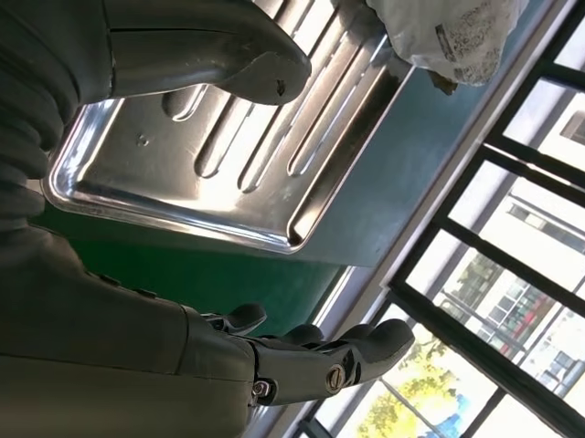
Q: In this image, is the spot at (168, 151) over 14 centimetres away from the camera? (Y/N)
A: Y
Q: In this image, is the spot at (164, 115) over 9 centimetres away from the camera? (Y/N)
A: Y
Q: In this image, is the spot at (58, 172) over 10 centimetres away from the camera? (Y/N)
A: Y
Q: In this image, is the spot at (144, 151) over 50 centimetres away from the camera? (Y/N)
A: N
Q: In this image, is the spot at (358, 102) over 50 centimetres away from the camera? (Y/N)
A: N
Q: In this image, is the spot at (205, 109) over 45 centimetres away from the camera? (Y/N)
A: N
